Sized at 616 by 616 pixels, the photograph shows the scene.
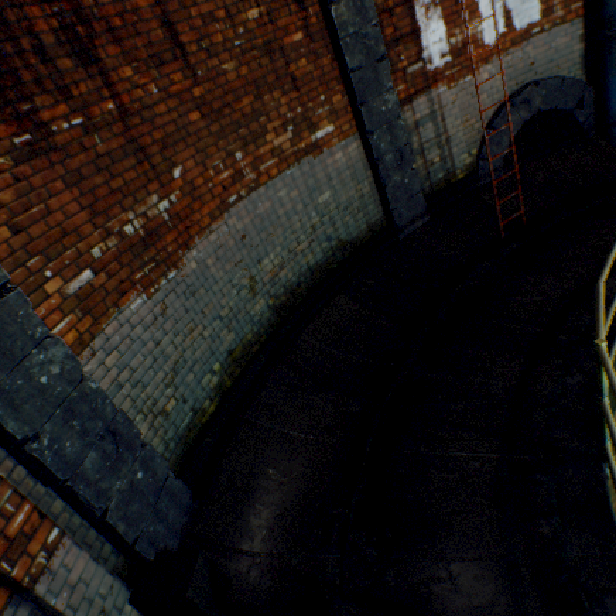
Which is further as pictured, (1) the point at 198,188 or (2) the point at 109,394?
(1) the point at 198,188

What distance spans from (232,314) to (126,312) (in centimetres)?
137

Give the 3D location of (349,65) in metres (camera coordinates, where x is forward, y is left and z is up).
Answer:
(5.79, -0.53, 3.05)

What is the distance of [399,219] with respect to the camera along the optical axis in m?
6.85

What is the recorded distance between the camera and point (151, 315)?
13.6 feet

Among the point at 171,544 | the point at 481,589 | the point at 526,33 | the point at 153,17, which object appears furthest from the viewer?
the point at 526,33

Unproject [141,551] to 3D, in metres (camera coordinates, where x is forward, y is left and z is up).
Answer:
(3.34, 1.23, -1.81)

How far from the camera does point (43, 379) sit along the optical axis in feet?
9.63

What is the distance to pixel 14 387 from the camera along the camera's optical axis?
2753 mm

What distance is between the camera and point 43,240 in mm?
3354

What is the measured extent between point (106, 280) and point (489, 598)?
3.72m

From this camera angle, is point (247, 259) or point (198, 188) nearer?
point (198, 188)

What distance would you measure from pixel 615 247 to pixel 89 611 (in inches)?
184

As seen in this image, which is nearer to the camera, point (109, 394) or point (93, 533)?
point (93, 533)

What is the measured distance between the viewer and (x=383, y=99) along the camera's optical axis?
6.18 meters

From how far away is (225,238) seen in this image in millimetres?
5023

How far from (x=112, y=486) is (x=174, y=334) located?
154 cm

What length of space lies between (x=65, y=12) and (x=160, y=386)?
314 centimetres

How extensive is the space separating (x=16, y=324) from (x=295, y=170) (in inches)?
151

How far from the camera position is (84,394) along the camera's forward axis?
319 centimetres

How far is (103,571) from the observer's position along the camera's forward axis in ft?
10.1

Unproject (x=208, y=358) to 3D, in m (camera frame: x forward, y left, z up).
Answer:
(4.73, 1.03, -0.53)

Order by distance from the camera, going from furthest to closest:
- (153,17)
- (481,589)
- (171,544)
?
(153,17)
(171,544)
(481,589)
